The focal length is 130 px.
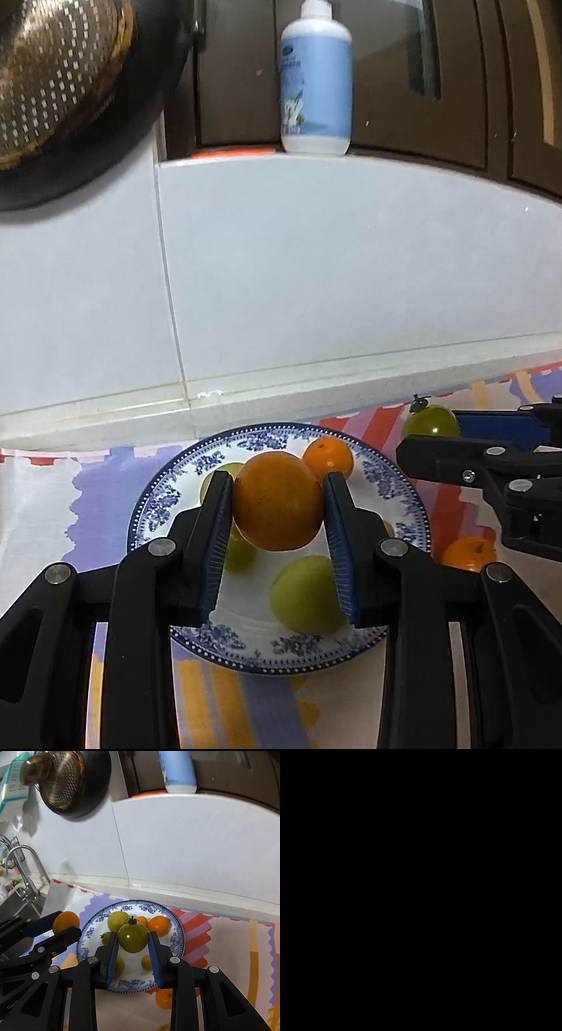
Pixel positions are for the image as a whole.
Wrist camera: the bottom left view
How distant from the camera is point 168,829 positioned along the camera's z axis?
21.5 centimetres

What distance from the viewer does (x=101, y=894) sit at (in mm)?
378

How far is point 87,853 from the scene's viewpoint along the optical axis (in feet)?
1.083

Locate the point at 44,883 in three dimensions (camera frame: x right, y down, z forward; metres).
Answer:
(-0.472, -0.045, 0.538)

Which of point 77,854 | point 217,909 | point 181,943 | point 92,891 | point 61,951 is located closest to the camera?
point 61,951

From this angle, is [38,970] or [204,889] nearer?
[38,970]

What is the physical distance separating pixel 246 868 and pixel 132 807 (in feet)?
0.788

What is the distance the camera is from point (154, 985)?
16.6cm

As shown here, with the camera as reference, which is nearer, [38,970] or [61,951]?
[38,970]

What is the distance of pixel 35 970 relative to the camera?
0.205 ft

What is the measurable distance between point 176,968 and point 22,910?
0.700 metres

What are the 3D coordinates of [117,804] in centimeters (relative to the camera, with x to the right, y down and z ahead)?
(-4.1, -17.0, 21.5)

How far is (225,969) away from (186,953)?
0.086 metres

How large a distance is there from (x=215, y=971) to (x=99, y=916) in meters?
0.287

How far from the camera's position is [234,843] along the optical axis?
17.5cm

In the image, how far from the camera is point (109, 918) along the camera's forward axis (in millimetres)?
255

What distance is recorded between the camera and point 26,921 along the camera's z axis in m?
0.111
